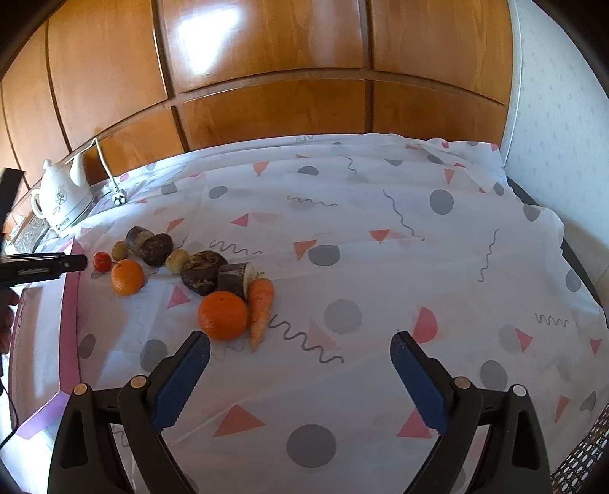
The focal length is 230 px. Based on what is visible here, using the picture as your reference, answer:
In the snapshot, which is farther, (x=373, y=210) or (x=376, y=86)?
(x=376, y=86)

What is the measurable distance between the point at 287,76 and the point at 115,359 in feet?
1.595

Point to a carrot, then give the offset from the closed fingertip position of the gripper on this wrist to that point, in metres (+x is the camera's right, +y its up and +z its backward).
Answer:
[260,309], offset (-0.031, 0.002, -0.047)

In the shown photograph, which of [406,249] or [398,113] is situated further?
[398,113]

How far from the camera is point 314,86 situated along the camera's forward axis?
33.6 cm

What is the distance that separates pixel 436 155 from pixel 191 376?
0.467 metres

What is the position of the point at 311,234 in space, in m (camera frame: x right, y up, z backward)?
(0.013, 0.033, -0.249)

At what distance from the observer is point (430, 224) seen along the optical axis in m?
0.238

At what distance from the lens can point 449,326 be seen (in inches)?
6.27

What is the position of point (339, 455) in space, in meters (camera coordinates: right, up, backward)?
(0.024, -0.116, -0.106)

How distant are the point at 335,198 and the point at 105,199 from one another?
535mm

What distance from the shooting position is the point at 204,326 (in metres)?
0.157

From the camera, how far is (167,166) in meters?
0.408

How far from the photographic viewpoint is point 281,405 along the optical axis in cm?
13.4

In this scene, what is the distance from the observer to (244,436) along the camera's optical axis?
0.388 ft

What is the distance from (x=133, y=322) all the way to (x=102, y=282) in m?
0.104

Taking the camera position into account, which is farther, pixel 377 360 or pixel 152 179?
pixel 152 179

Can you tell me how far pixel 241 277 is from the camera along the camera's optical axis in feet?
0.594
